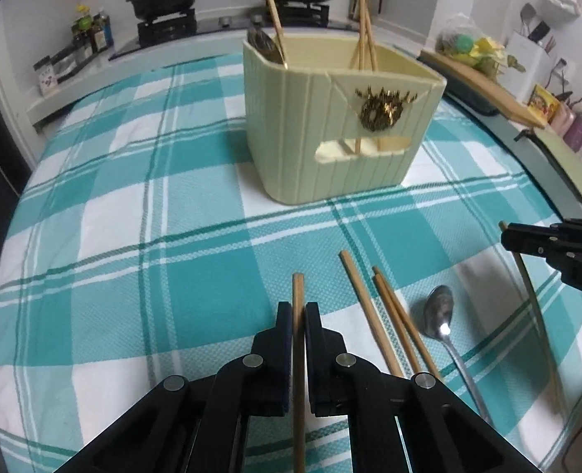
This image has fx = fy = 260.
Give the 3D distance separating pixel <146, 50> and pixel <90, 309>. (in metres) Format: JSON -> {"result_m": 0.619}
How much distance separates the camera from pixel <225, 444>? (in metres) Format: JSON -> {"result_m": 0.040}
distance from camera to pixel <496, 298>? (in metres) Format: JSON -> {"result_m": 0.185}
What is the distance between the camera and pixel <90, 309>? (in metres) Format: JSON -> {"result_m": 0.158}
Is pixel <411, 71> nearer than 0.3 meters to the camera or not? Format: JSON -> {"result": true}
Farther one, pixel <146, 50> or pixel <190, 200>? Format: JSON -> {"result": "pixel <146, 50>"}
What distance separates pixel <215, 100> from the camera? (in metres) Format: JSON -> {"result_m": 0.344}
